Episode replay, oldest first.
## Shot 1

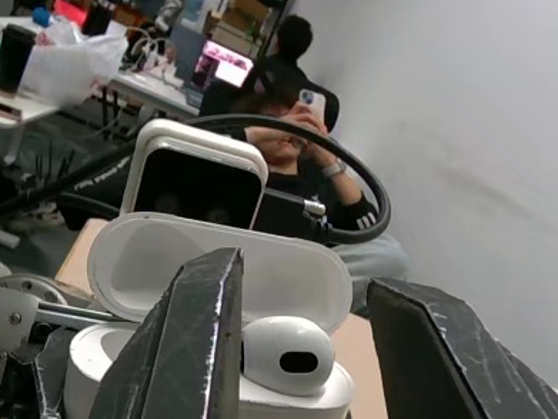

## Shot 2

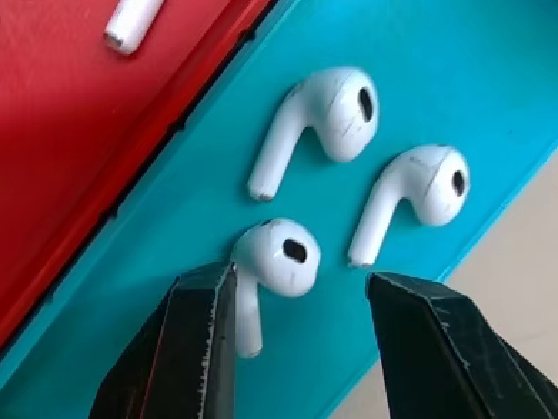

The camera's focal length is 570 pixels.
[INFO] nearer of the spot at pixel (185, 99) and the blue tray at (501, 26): the spot at pixel (185, 99)
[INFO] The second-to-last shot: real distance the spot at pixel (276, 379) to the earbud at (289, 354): 0.007m
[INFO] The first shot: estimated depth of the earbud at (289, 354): 0.131m
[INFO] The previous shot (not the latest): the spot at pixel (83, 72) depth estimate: 1.631m
